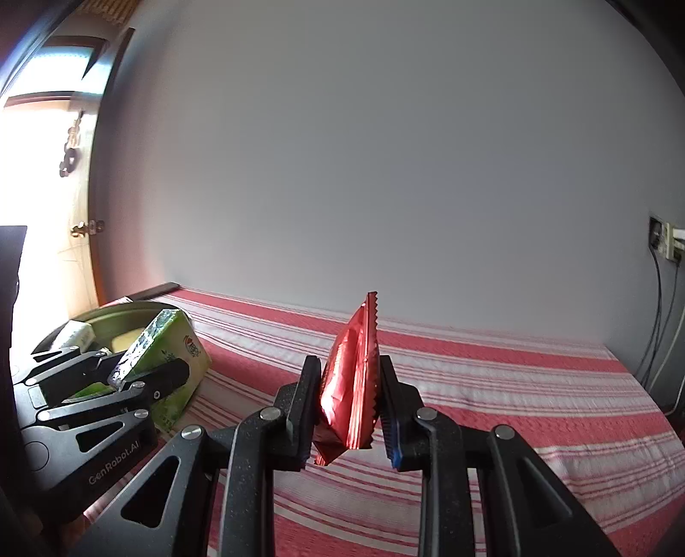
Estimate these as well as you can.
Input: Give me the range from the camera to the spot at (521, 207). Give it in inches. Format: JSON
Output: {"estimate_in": 13.9}
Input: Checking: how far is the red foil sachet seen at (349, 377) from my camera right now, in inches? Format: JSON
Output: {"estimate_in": 3.8}
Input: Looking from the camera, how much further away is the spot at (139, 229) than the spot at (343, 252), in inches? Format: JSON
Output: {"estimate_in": 3.4}
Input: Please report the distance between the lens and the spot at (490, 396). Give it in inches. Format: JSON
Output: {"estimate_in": 10.3}
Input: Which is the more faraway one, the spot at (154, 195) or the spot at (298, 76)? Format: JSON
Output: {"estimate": "spot at (154, 195)"}
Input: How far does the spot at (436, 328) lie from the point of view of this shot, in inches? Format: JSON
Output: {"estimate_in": 17.4}
